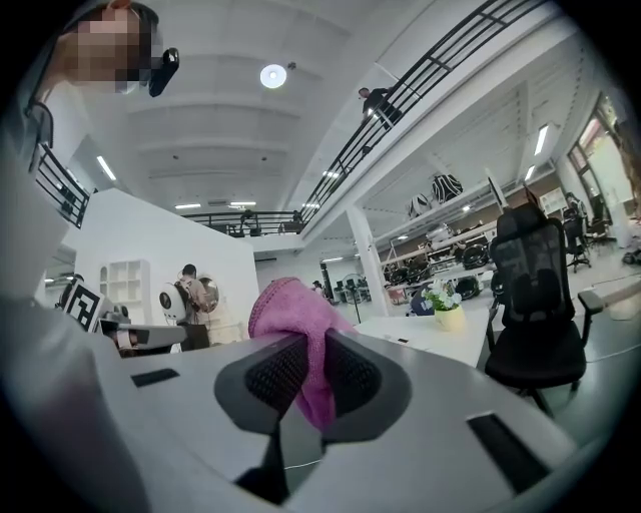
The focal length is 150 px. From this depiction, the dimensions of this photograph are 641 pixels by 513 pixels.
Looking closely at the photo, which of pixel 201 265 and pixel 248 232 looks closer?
pixel 201 265

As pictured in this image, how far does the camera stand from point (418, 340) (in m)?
0.46

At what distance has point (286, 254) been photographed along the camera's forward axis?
5.67 metres

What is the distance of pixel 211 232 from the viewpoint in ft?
7.96

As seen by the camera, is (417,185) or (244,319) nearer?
(244,319)

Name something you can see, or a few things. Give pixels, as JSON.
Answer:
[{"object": "pink cloth", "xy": [297, 325]}]

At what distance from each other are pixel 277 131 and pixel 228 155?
1999 millimetres

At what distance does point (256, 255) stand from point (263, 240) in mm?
833

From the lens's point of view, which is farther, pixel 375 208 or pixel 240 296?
pixel 375 208

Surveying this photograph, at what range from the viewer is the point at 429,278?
1797mm

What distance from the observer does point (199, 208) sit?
20.477 ft

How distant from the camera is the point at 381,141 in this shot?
1.84 m

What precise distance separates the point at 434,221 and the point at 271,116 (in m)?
5.32

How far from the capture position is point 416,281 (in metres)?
1.86

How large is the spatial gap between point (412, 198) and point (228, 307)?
10.920 feet

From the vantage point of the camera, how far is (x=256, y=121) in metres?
3.69

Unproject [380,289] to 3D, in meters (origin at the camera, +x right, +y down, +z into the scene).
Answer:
(1.040, 0.593, 2.414)

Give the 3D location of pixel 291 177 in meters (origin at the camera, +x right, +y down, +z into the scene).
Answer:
(-1.070, -3.085, 5.714)
